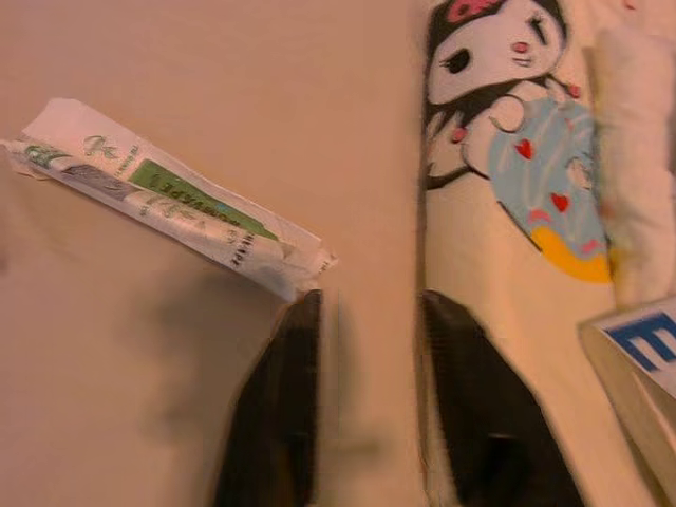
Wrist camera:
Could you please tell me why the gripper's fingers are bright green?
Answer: They aren't green; they're black.
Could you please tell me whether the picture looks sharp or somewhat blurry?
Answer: Somewhat blurry
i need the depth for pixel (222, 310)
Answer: Approximately 20.1 cm
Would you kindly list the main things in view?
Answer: A printed wrapper, cartoon-printed fabric, a box corner, gripper fingers
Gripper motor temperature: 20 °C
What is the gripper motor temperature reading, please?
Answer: 20 °C
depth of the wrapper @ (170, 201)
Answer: Approximately 19.8 cm
